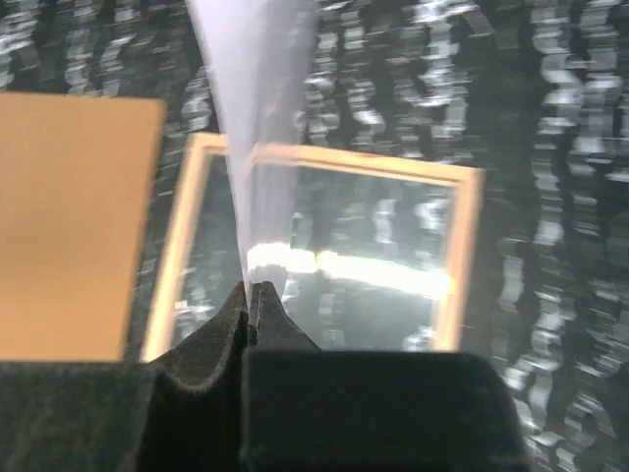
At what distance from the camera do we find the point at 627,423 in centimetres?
45.1

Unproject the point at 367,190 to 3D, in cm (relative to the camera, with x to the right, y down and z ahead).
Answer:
(6.0, -5.3, 50.8)

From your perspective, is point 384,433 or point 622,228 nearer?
point 384,433

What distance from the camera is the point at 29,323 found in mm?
512

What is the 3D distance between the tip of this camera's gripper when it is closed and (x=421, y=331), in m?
0.369

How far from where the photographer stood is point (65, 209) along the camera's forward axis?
0.532m

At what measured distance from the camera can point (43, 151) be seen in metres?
0.548

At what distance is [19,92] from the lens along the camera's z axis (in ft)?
1.857

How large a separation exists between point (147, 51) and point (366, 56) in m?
0.292

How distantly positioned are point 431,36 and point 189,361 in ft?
1.810

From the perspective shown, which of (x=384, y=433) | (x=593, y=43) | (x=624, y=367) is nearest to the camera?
(x=384, y=433)

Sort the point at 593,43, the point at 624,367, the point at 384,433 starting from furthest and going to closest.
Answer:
the point at 593,43
the point at 624,367
the point at 384,433

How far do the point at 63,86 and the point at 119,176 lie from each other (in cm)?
16.6

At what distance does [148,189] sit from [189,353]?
0.492 m

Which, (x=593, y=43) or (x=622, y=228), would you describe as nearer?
(x=622, y=228)

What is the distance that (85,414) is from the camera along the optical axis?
29mm

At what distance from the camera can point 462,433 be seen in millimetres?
31

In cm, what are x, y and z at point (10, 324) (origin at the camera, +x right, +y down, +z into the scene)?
(-39.5, 11.4, 51.4)

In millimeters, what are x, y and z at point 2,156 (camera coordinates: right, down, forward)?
(-435, -111, 552)

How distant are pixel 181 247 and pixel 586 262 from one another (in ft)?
1.486

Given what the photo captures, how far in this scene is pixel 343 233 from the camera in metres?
0.502

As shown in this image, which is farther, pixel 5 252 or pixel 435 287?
pixel 5 252

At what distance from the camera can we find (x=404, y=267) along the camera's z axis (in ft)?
1.610

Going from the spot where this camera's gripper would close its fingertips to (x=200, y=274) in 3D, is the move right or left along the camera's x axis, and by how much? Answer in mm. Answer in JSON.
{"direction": "left", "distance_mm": 116}

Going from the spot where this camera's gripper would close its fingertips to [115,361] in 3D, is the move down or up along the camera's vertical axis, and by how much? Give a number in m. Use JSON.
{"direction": "down", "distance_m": 0.134}

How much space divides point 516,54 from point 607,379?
36.8cm

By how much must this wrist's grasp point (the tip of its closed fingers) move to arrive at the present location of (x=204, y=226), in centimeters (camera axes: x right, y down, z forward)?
(-11.4, -3.1, 36.8)
